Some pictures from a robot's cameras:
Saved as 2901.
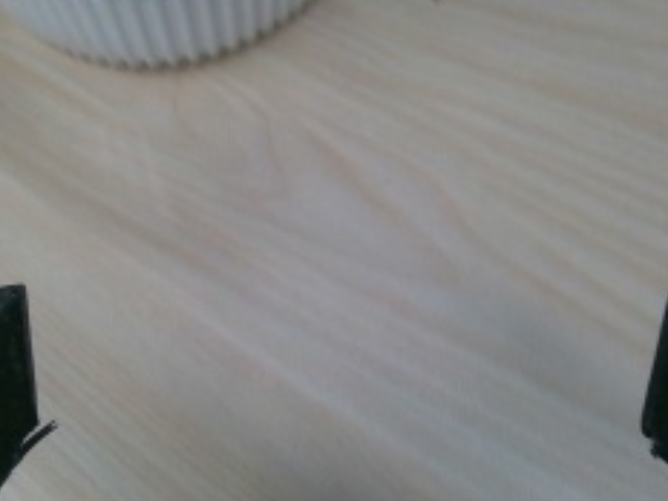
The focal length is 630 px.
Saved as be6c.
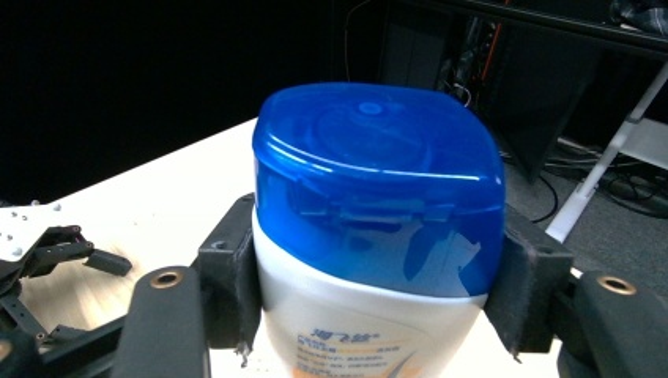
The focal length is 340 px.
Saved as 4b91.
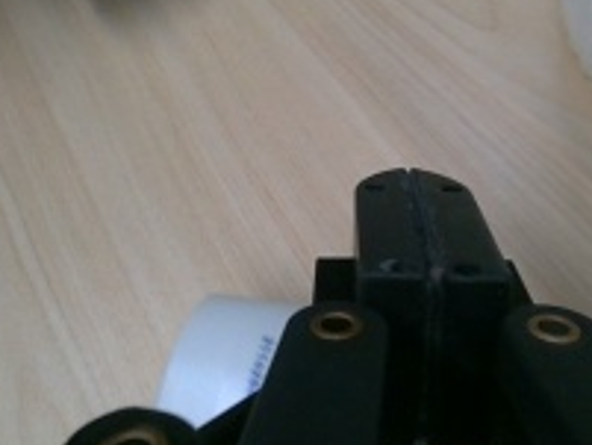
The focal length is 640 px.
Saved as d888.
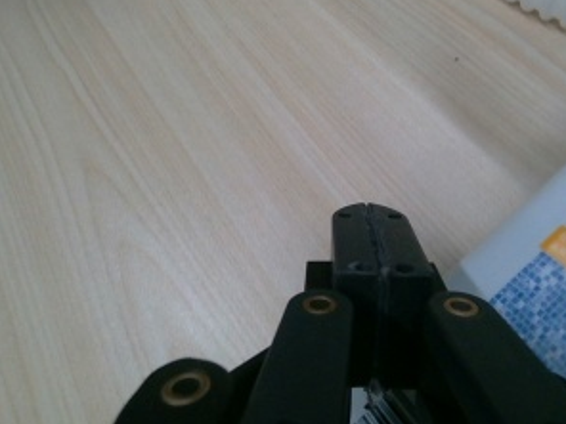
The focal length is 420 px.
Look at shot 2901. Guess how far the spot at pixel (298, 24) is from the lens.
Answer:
The camera is separated from the spot at pixel (298, 24) by 233 millimetres.
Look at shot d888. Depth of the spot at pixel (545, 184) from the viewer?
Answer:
From the lens, the spot at pixel (545, 184) is about 111 millimetres away.
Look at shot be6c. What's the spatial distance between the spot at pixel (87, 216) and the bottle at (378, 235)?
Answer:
The Euclidean distance from the spot at pixel (87, 216) to the bottle at (378, 235) measures 510 millimetres.
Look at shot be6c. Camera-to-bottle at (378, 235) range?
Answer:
The camera depth at the bottle at (378, 235) is 61 millimetres.
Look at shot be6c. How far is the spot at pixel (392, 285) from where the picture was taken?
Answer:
Looking through the camera, the spot at pixel (392, 285) is about 66 millimetres away.
